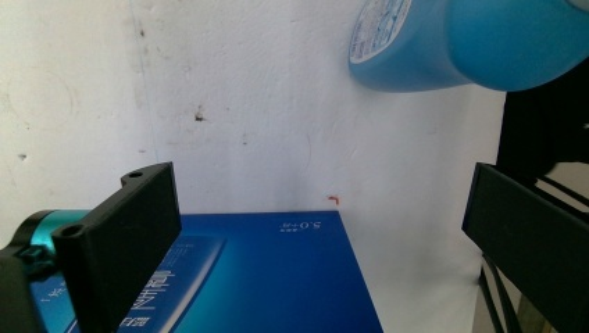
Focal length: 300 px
Input: how far is the blue bottle at (x=459, y=42) from point (x=388, y=108) in real life
[cm] A rough figure will do. Just the number.
Output: 16
Input: How much distance separates the camera from the blue bottle at (x=459, y=42), in cm? A rough figure will do. Just the number.
Output: 9
Input: Please tell me the depth of point (x=422, y=79) as seen from the camera. [cm] A rough figure will do. Just the number.
Output: 13
Input: What's the range from the camera to point (x=153, y=265), in cm? A rough figure will do. Just the number.
Output: 8
Input: What distance is point (x=418, y=46) from the camera at, in cm? A rough figure will do. Just the number.
Output: 11
Input: Say which is more distant from the camera: point (x=463, y=50) or point (x=140, y=311).
Output: point (x=140, y=311)
